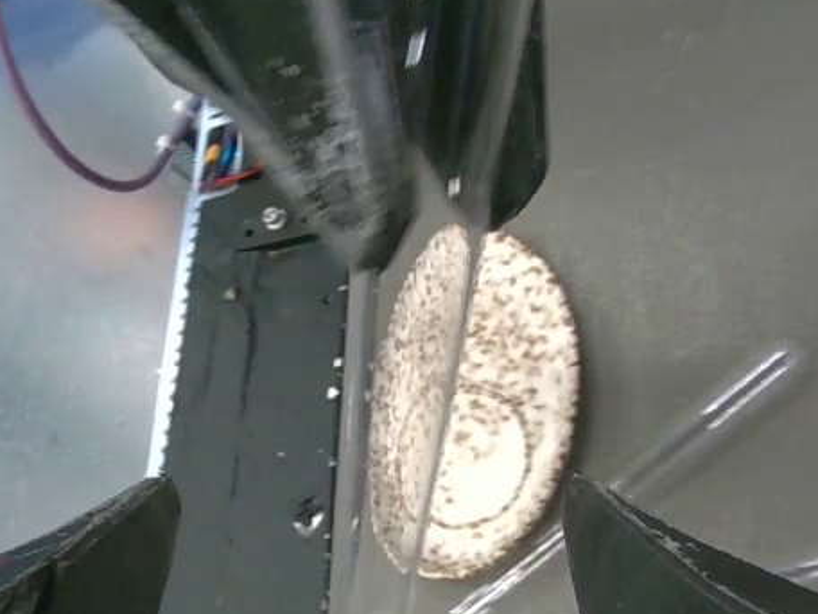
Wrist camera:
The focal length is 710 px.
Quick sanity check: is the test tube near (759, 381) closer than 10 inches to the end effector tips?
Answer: yes
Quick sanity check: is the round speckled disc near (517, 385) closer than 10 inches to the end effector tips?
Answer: yes
